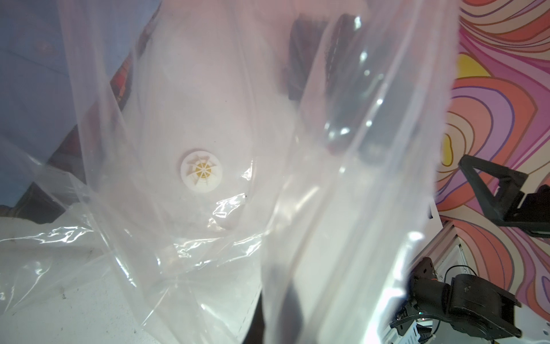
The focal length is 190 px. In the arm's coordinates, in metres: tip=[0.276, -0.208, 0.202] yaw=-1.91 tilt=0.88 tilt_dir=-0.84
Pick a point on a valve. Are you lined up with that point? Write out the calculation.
Valve: pixel (201, 172)
Going straight down, the gripper lands at: (202, 246)
Error right in the picture ~ -0.011 m
Error up in the picture ~ 0.092 m
Picture right, in the arm's axes = (cos(yaw), sin(yaw)) = (cos(-1.91), sin(-1.91)) = (-0.333, -0.943)
Picture up, in the arm's axes = (-sin(yaw), cos(yaw)) = (0.943, -0.333)
Move = error right * picture right + error up * picture up = -0.011 * (-0.333, -0.943) + 0.092 * (0.943, -0.333) = (0.090, -0.020) m
New position = tip + move = (0.276, -0.208) + (0.090, -0.020) = (0.366, -0.228) m
Distance to move = sqrt(0.090**2 + (-0.020)**2) = 0.092 m
Lined up (within 0.02 m)? 0.092 >= 0.02, so no
